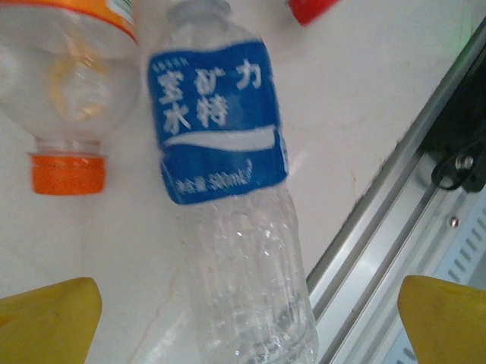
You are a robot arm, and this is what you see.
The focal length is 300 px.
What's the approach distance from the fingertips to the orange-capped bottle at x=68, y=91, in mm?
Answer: 55mm
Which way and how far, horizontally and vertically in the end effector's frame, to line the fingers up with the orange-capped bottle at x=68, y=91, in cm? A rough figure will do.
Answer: left by 7cm / up by 5cm
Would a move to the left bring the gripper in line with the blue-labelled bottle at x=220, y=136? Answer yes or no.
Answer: yes
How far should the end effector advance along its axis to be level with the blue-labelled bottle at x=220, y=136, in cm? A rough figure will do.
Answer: 5cm
